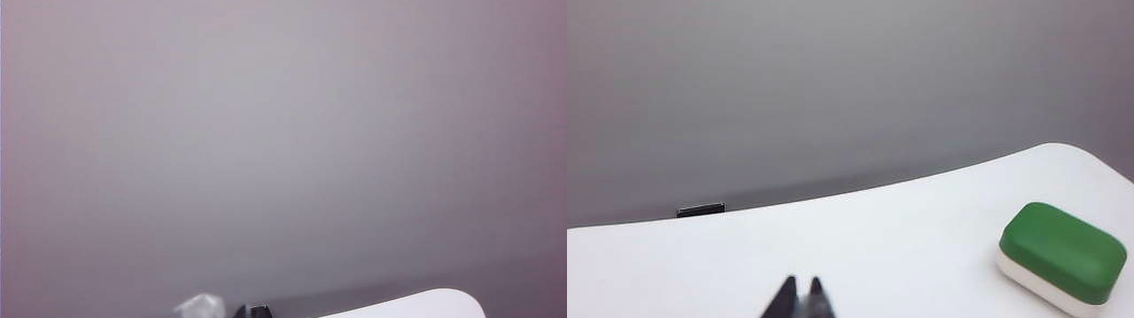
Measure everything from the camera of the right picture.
Query: how far ahead along the gripper direction is the block located at column 1062, row 258
Tell me briefly.
Result: Estimated 25.8 centimetres.
Query: How far does the block located at column 1062, row 258 sit to either side of the jaws? Tell me briefly.
Result: Close to 19.9 centimetres to the right.
